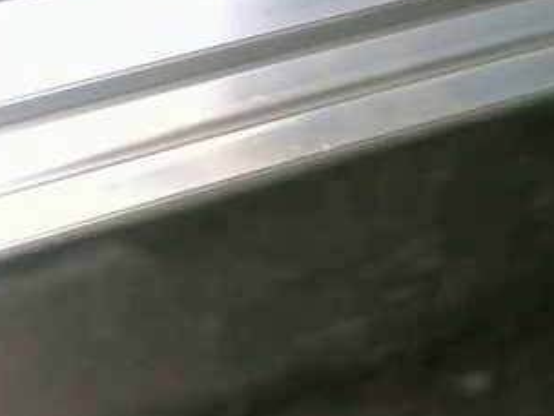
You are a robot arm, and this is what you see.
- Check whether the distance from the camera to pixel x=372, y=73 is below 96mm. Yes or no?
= No.
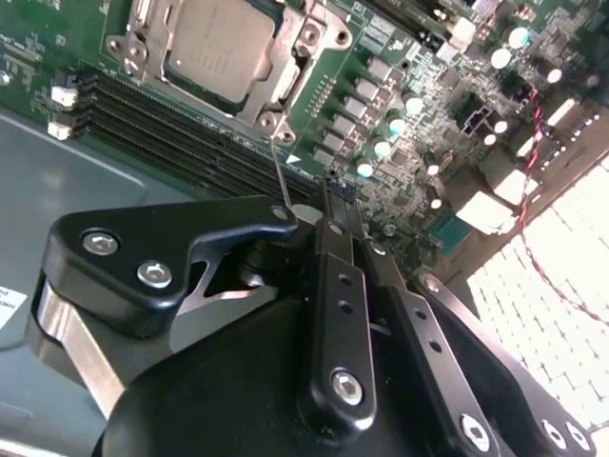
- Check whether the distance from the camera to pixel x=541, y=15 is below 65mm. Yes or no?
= No.
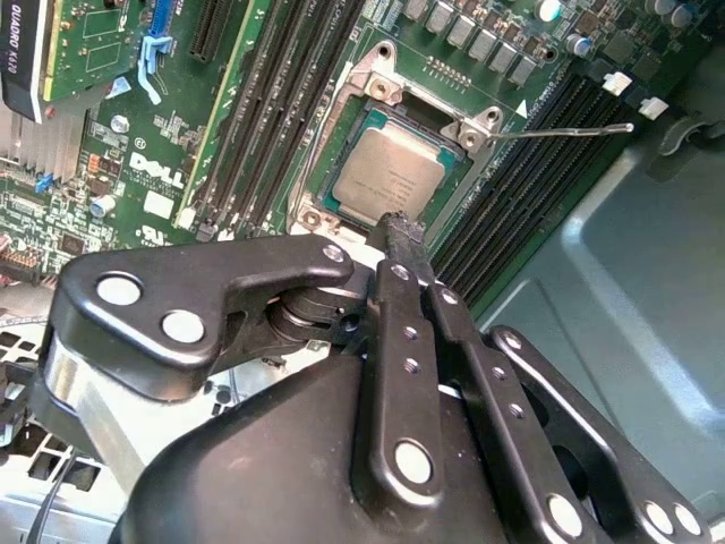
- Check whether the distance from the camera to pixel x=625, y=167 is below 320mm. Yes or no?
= Yes.
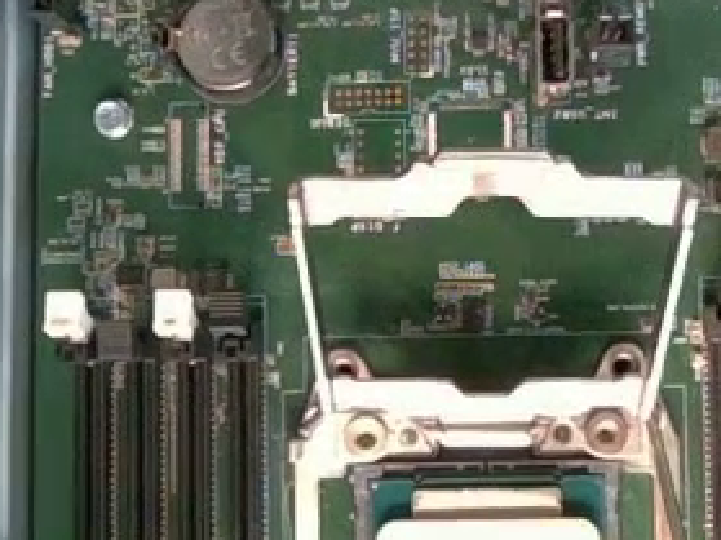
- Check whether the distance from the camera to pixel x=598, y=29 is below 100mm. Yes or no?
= No.
